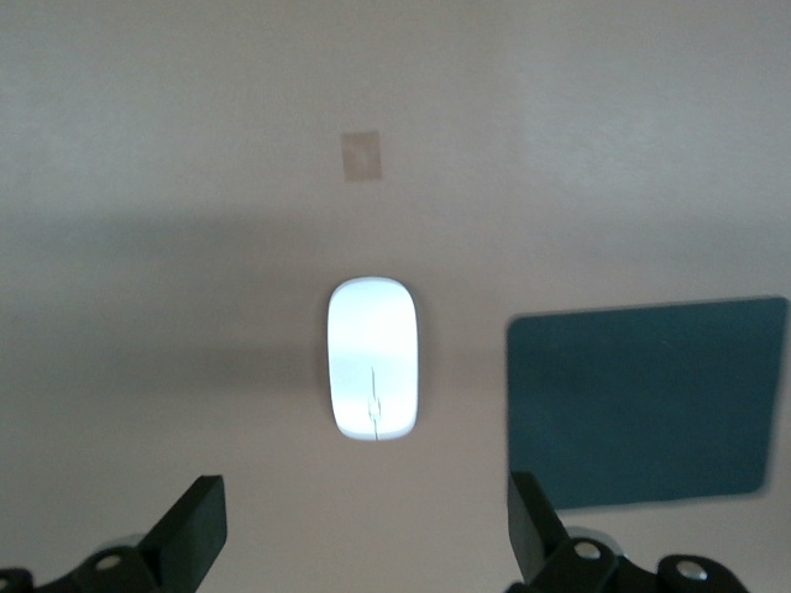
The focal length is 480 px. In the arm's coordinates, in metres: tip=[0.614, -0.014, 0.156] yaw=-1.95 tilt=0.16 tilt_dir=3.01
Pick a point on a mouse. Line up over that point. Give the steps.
Mouse: at (372, 318)
Spot straight below the gripper: (373, 336)
Gap right in the image ≈ 0.000 m
Gap up in the image ≈ 0.013 m
Image right, in the arm's axes = (cos(yaw), sin(yaw)) = (cos(-1.95), sin(-1.95)) = (-0.370, -0.929)
Image up, in the arm's axes = (-sin(yaw), cos(yaw)) = (0.929, -0.370)
Move = gap right × image right + gap up × image up = 0.000 × (-0.370, -0.929) + 0.013 × (0.929, -0.370) = (0.012, -0.005) m
Goal = tip + move = (0.614, -0.014) + (0.012, -0.005) = (0.626, -0.019) m
Length of the move = √(0.012² + (-0.005)²) = 0.013 m
Lined up already (within 0.02 m)? 0.013 < 0.02, so yes
